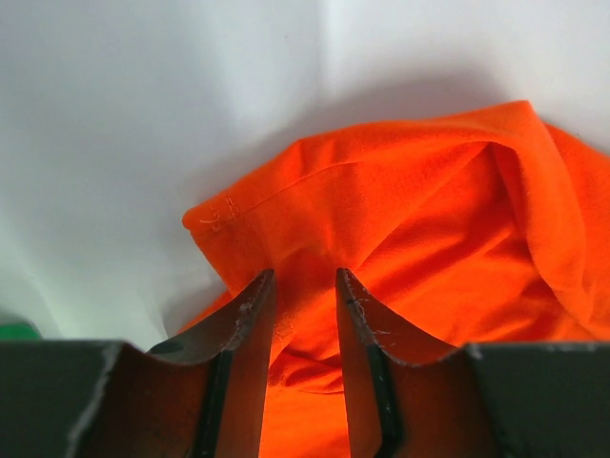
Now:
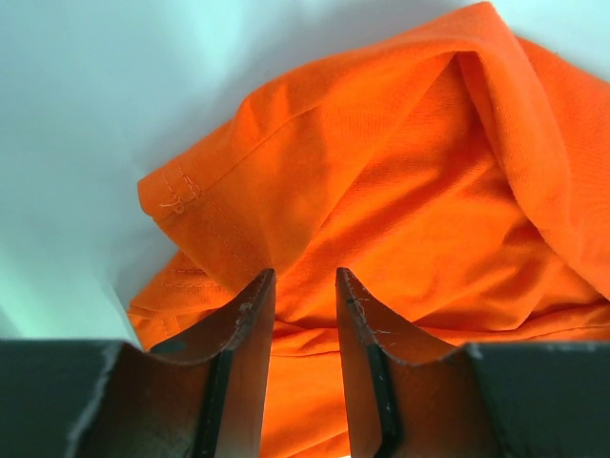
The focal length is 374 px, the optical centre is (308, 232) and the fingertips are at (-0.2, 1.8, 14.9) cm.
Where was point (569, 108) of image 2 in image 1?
[588, 185]
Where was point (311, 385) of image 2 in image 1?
[332, 418]
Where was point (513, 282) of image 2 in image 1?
[528, 332]
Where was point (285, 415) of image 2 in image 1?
[308, 444]
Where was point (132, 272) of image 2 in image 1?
[182, 308]
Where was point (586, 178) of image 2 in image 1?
[600, 248]
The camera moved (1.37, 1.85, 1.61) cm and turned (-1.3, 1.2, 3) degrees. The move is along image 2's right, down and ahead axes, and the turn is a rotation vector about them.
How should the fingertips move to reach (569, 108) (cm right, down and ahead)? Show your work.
Same point in image 1: (588, 185)
Lens distortion: small
Without the rotation = (588, 185) rotated by (1.3, -1.2, -3) degrees = (574, 163)
Disparity in y = 163 - 108 = 55 px
Pixels from centre = 163 - 232 = -69 px
Depth = (focal length × move down - pixels from centre × move ahead) / disparity = (374 × 1.85 - (-69) × 1.61) / 55 = (691.9 - (-111.09)) / 55 = 802.99 / 55 = 14.6 cm
Right of the camera = (x - centre x) × depth / focal length = (569 - 308) × 14.6 / 374 = 10.2 cm
Down from the camera = (y - centre y) × depth / focal length = (108 - 232) × 14.6 / 374 = -4.8 cm
Offset = (right, down, depth) - fingertips = (10.2, -4.8, 14.6) - (-0.2, 1.8, 14.9) = (10.4, -6.6, -0.3) cm
Is that point where the fingertips would close? no
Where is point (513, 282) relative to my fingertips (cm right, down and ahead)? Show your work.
Same point in image 1: (528, 332)
Lens distortion: small
Without the rotation = (528, 332) rotated by (1.3, -1.2, -3) degrees = (521, 311)
Disparity in y = 311 - 282 = 29 px
Pixels from centre = 311 - 232 = 79 px
Depth = (focal length × move down - pixels from centre × move ahead) / disparity = (374 × 1.85 - 79 × 1.61) / 29 = (691.9 - 127.19) / 29 = 564.71 / 29 = 19.5 cm
Right of the camera = (x - centre x) × depth / focal length = (513 - 308) × 19.5 / 374 = 10.7 cm
Down from the camera = (y - centre y) × depth / focal length = (282 - 232) × 19.5 / 374 = 2.6 cm
Offset = (right, down, depth) - fingertips = (10.7, 2.6, 19.5) - (-0.2, 1.8, 14.9) = (10.9, 0.8, 4.6) cm
Is that point where the fingertips would close? no
